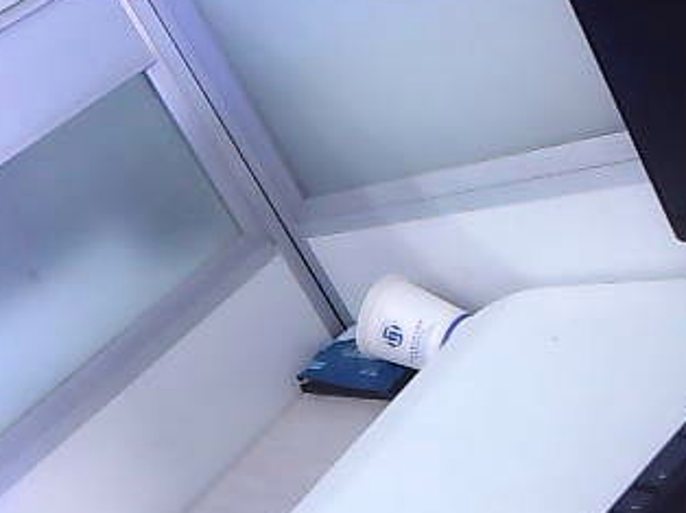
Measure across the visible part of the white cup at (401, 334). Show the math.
Real size ≈ 6.7 cm
Endpoints: (389, 360), (425, 288)
Size in pixels = √((425 − 389)² + (360 − 288)²) = 80 px
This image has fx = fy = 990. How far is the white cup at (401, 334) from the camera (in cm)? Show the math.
Distance = focal length × real size ÷ size in pixels = 990 × 6.7 ÷ 80 = 82.9 cm
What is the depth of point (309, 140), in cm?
87.6
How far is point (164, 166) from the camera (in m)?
0.903
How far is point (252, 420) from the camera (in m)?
0.929
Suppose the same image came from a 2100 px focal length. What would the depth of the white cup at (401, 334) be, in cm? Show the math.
Distance = focal length × real size ÷ size in pixels = 2100 × 6.7 ÷ 80 = 175.9 cm
